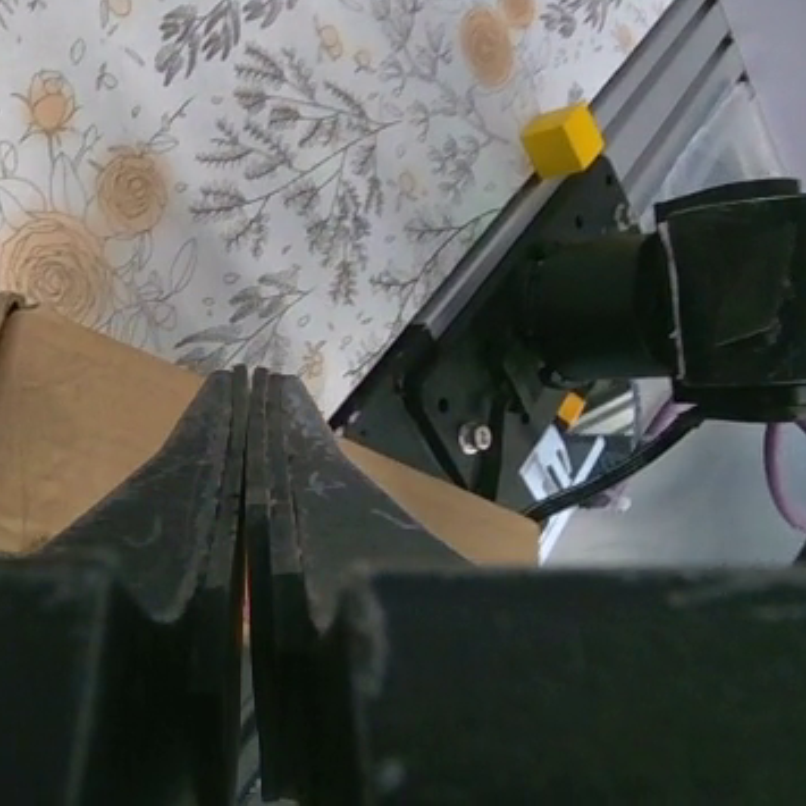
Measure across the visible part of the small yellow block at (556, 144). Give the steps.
Physical size ~ 3.5 cm
Opposite edges: (528, 156), (597, 128)
Size in pixels = sqrt((597 - 528)**2 + (156 - 128)**2) = 74 px
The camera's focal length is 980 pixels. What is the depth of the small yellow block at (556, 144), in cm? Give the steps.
Depth = focal length * physical size / size in pixels = 980 * 3.5 / 74 = 46.4 cm
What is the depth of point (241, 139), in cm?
35.8
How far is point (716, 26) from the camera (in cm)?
63.7
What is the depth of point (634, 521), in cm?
49.7
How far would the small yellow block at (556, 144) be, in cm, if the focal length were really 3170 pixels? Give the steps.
Depth = focal length * physical size / size in pixels = 3170 * 3.5 / 74 = 149.9 cm
